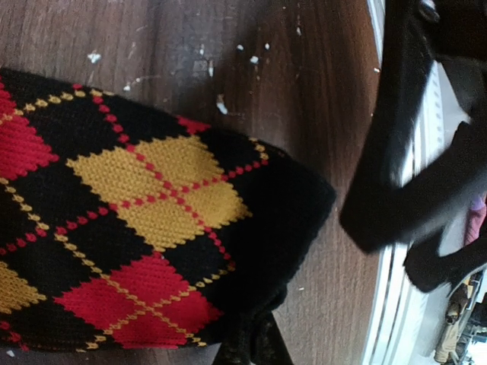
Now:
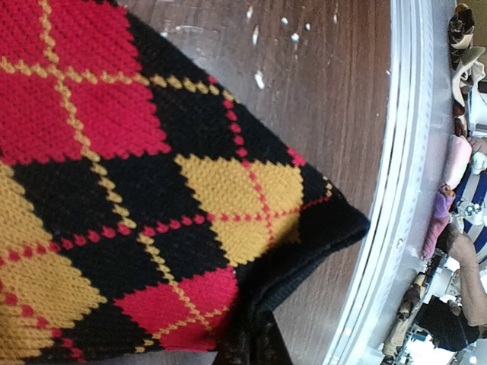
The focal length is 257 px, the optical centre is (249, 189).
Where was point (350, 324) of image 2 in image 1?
[385, 330]
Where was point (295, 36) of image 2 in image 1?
[254, 58]
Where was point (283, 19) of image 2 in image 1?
[238, 46]
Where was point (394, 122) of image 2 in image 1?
hidden
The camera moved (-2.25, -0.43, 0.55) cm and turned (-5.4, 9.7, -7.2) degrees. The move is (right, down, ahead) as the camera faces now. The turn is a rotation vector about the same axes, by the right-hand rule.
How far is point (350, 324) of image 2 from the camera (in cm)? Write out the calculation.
In image 1: (385, 330)
Lens distortion: too large to triangulate
Depth by eye ≈ 20.3 cm
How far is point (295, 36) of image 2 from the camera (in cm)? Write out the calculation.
In image 1: (254, 58)
Lens distortion: too large to triangulate
Depth by eye ≈ 7.9 cm
